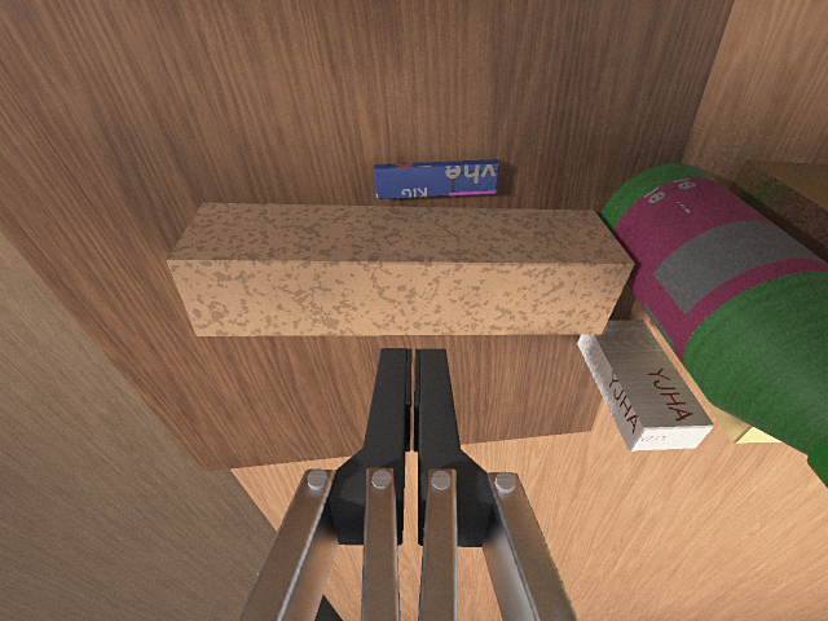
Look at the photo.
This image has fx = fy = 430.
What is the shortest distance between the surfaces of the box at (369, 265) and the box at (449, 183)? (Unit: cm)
0.6
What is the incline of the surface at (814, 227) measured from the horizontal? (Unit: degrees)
90
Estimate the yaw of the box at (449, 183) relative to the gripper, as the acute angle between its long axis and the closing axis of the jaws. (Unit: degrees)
2
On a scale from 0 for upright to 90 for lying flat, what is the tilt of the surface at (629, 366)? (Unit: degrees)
0
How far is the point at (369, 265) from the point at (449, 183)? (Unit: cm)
5.4
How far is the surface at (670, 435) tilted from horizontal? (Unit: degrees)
1
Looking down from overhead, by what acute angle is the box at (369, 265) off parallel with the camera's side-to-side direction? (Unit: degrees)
3
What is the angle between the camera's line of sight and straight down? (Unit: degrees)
42
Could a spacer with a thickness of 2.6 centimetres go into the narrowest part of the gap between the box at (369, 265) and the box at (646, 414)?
Yes.
